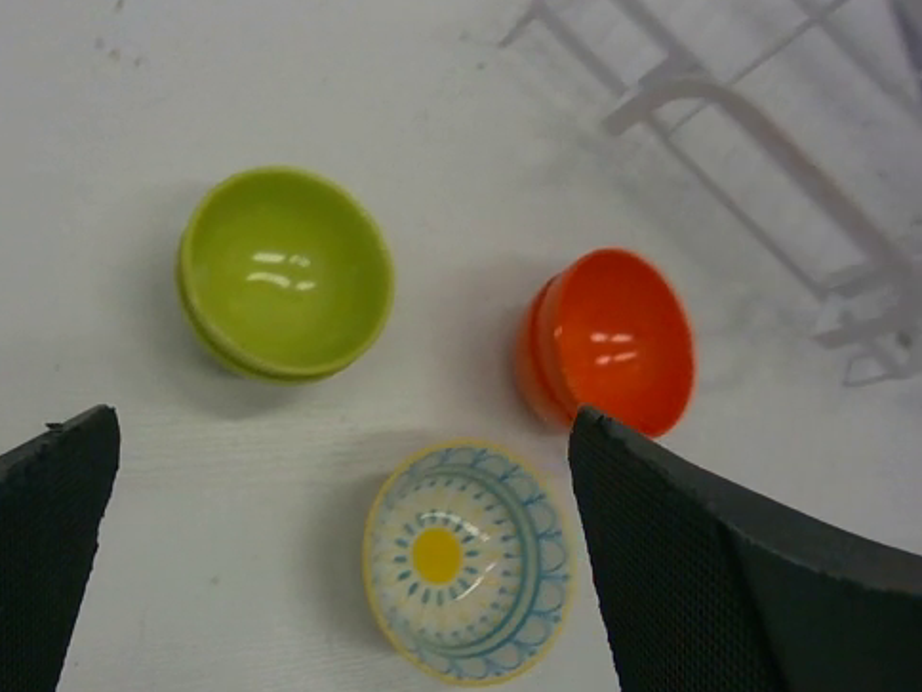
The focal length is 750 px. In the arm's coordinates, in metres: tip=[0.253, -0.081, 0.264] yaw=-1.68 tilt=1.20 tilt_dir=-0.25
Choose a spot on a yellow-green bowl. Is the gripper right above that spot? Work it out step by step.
Yellow-green bowl: at (284, 269)
Where the gripper would land: (179, 539)
Error right in the image ≈ 0.044 m
Error up in the image ≈ 0.149 m
Image right, in the arm's axes = (cos(yaw), sin(yaw)) = (cos(-1.68), sin(-1.68)) = (-0.109, -0.994)
Image up, in the arm's axes = (-sin(yaw), cos(yaw)) = (0.994, -0.109)
Move = error right · image right + error up · image up = 0.044 · (-0.109, -0.994) + 0.149 · (0.994, -0.109) = (0.143, -0.060) m
New position = tip + move = (0.253, -0.081) + (0.143, -0.060) = (0.396, -0.141) m
Length of the move = √(0.143² + (-0.060)²) = 0.155 m
Lined up (within 0.02 m)? 0.155 ≥ 0.02, so no
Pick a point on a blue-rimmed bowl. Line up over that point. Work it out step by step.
Blue-rimmed bowl: at (469, 561)
Where the gripper would land: (179, 539)
Error right in the image ≈ 0.165 m
Error up in the image ≈ -0.009 m
Image right, in the arm's axes = (cos(yaw), sin(yaw)) = (cos(-1.68), sin(-1.68)) = (-0.109, -0.994)
Image up, in the arm's axes = (-sin(yaw), cos(yaw)) = (0.994, -0.109)
Move = error right · image right + error up · image up = 0.165 · (-0.109, -0.994) + (-0.009) · (0.994, -0.109) = (-0.027, -0.163) m
New position = tip + move = (0.253, -0.081) + (-0.027, -0.163) = (0.226, -0.244) m
Length of the move = √((-0.027)² + (-0.163)²) = 0.165 m
Lined up to begin with (within 0.02 m)? 0.165 ≥ 0.02, so no
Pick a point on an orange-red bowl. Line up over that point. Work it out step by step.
Orange-red bowl: at (612, 344)
Where the gripper would land: (179, 539)
Error right in the image ≈ 0.253 m
Error up in the image ≈ 0.123 m
Image right, in the arm's axes = (cos(yaw), sin(yaw)) = (cos(-1.68), sin(-1.68)) = (-0.109, -0.994)
Image up, in the arm's axes = (-sin(yaw), cos(yaw)) = (0.994, -0.109)
Move = error right · image right + error up · image up = 0.253 · (-0.109, -0.994) + 0.123 · (0.994, -0.109) = (0.095, -0.265) m
New position = tip + move = (0.253, -0.081) + (0.095, -0.265) = (0.348, -0.346) m
Length of the move = √(0.095² + (-0.265)²) = 0.282 m
Lined up to begin with (within 0.02 m)? 0.282 ≥ 0.02, so no
